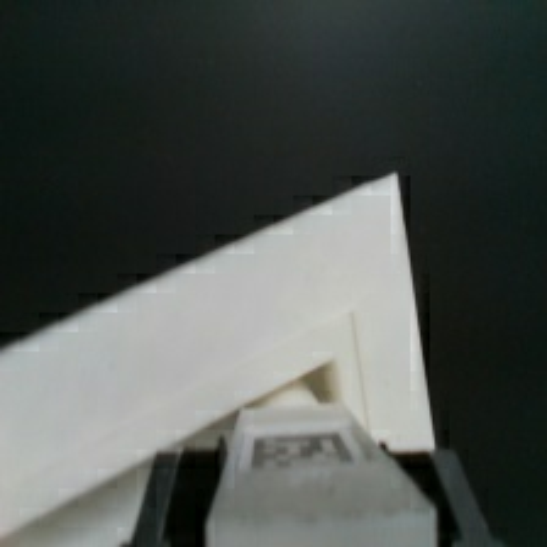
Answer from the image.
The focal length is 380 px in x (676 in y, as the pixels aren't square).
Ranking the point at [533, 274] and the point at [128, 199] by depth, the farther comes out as the point at [533, 274].
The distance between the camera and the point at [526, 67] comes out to 16cm.
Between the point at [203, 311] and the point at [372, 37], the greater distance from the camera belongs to the point at [372, 37].
